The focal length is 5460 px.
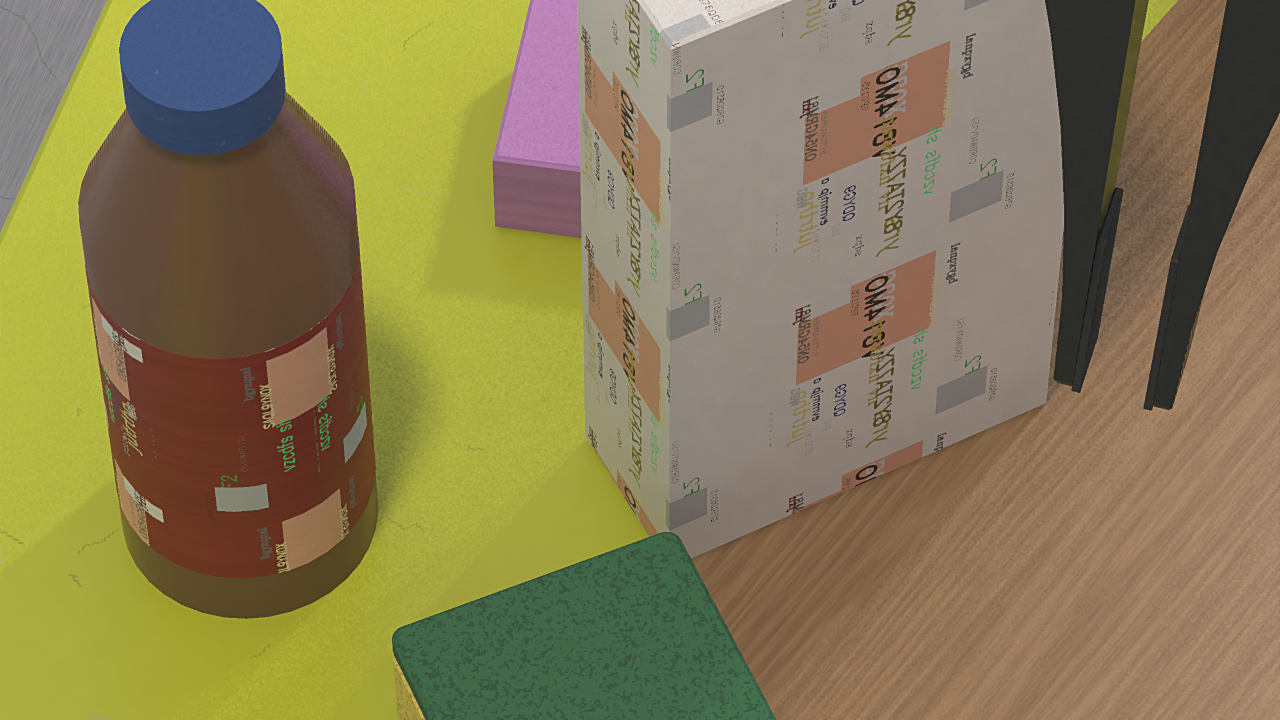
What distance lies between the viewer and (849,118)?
1026 mm

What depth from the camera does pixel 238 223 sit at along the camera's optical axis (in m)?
1.018

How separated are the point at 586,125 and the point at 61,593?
0.157 meters

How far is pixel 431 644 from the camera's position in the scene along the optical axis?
1073 mm

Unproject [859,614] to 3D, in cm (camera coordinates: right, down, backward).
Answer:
(4.5, 5.2, -111.2)

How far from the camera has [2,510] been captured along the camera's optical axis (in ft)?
3.700

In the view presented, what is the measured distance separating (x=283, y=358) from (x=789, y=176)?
103 millimetres

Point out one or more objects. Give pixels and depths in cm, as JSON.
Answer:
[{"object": "bottle", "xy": [229, 319], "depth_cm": 102.9}]

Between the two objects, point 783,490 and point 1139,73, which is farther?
point 1139,73

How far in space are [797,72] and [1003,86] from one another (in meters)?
0.055

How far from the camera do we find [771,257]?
104.9cm

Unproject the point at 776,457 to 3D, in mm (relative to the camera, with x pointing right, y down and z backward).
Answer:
(28, 20, -1105)

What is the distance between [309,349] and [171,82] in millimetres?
71

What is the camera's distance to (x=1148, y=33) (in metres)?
1.202

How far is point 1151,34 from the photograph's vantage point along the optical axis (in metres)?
1.201

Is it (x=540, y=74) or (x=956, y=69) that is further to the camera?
(x=540, y=74)

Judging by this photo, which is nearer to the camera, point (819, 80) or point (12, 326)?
point (819, 80)

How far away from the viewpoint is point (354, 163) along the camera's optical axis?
46.50 inches
